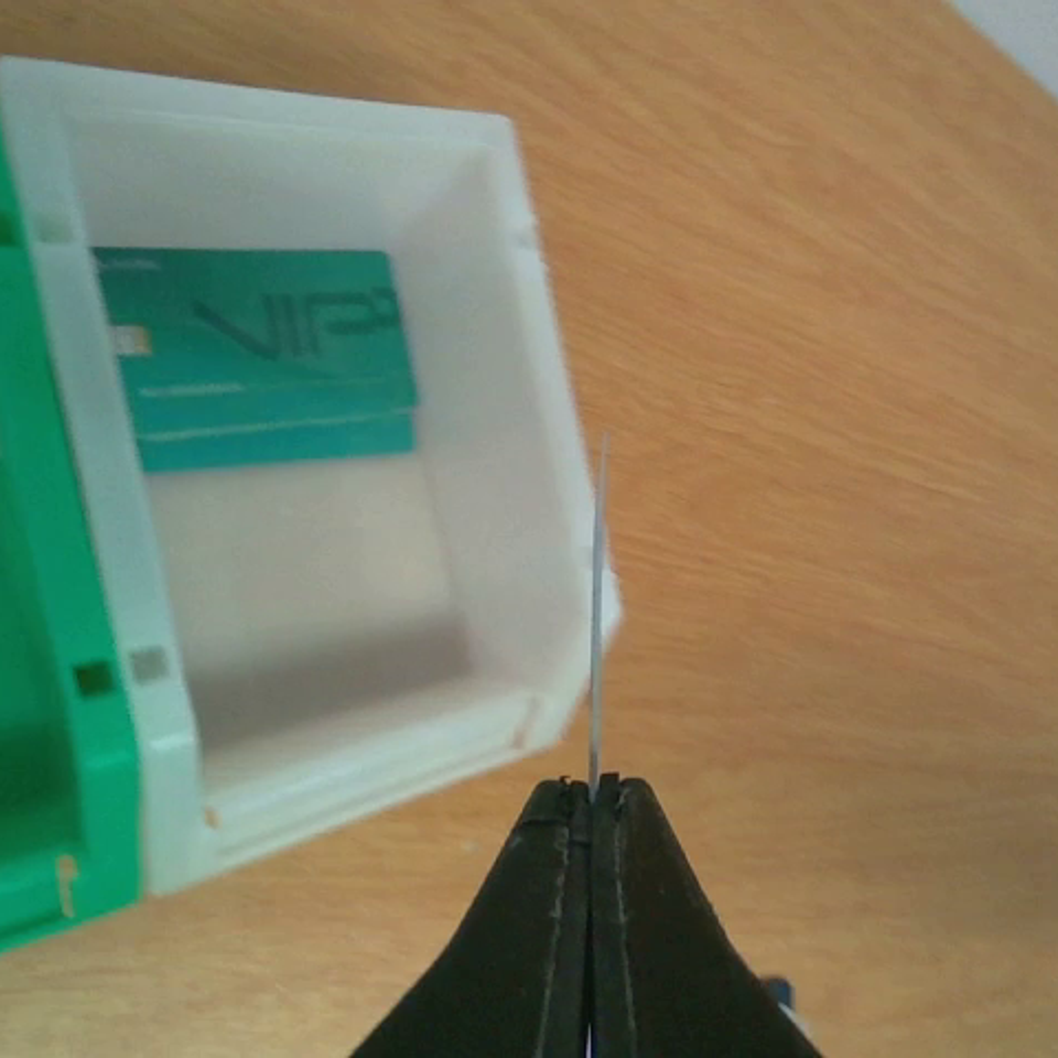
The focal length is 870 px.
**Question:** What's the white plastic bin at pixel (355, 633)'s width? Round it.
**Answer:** 12 centimeters

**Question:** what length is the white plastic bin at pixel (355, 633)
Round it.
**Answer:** 18 centimeters

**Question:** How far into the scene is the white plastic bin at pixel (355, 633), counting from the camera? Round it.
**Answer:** 27 centimeters

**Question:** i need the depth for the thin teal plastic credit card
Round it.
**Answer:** 26 centimeters

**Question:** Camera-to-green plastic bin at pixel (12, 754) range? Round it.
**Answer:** 21 centimeters

